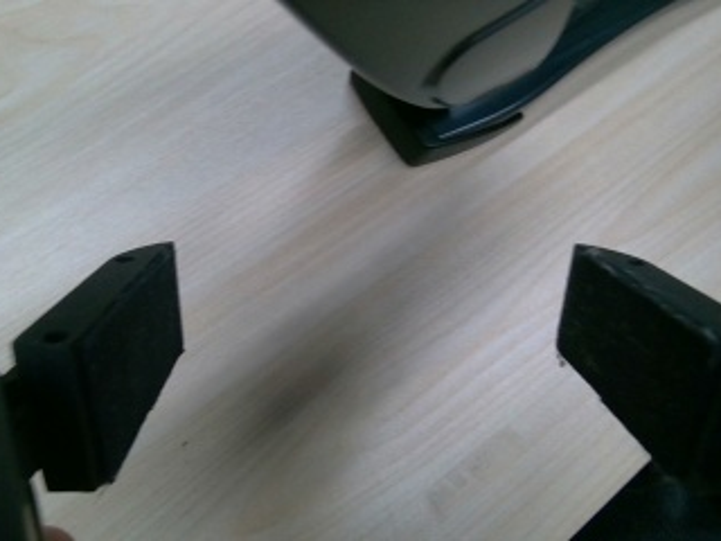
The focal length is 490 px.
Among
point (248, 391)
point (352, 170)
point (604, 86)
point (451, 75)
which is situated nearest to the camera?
point (451, 75)

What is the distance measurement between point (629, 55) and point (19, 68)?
0.777 feet

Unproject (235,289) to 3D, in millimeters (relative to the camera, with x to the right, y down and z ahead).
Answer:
(-41, 6, 160)

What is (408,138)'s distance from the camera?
17.3 centimetres

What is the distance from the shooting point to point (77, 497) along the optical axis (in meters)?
0.14

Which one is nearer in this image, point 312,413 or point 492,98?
point 312,413

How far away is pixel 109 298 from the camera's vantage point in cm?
7.7

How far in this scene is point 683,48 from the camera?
0.714 ft

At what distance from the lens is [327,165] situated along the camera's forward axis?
6.88 inches

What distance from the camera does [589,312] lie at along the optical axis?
3.79 inches

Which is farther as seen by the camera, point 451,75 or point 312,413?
point 312,413

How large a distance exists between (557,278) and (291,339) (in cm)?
10.0

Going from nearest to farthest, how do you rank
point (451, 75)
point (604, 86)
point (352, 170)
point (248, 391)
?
point (451, 75)
point (248, 391)
point (352, 170)
point (604, 86)

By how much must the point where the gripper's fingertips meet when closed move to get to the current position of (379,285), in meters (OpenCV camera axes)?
(0.002, 0.003, 0.058)

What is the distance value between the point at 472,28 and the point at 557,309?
0.382 feet

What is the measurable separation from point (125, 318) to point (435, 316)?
0.373ft

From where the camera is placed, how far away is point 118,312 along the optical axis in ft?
0.25

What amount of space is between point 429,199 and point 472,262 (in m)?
0.03

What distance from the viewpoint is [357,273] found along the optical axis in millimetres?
169

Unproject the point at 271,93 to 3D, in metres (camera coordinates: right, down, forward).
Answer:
(-0.032, -0.064, 0.176)

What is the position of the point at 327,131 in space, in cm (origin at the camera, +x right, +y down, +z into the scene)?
(-1.2, -5.0, 17.7)

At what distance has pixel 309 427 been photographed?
156 millimetres

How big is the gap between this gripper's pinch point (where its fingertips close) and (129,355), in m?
0.06

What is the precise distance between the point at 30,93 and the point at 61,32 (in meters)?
0.03

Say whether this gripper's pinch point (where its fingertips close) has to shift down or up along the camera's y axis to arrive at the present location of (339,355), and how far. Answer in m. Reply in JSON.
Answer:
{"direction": "down", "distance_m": 0.026}

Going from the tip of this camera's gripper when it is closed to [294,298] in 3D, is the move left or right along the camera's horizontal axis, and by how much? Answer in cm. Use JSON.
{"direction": "left", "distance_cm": 2.7}

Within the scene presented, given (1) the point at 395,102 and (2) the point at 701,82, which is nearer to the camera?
(1) the point at 395,102
